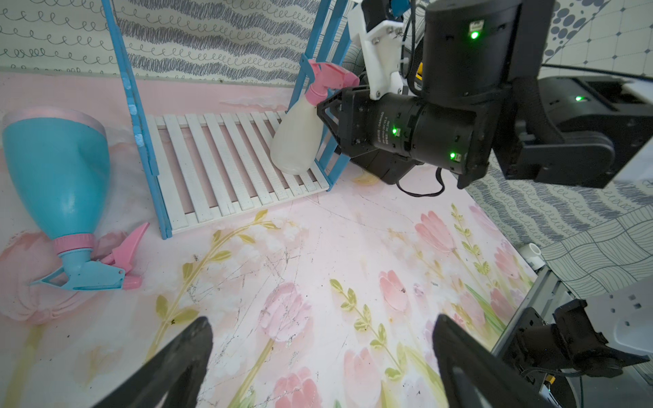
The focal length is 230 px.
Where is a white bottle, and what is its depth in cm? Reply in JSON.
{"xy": [298, 136], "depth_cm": 37.0}
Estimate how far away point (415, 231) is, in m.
0.51
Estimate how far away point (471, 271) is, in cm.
50.9
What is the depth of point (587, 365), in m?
0.34
